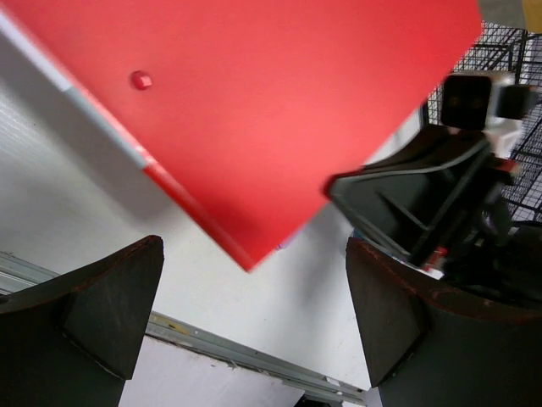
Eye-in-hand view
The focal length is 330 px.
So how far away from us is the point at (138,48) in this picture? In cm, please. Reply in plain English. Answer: 13.7 cm, roughly.
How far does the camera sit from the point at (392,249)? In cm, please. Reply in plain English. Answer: Close to 21.5 cm.
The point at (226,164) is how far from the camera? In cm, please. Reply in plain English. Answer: It's 16.7 cm away.
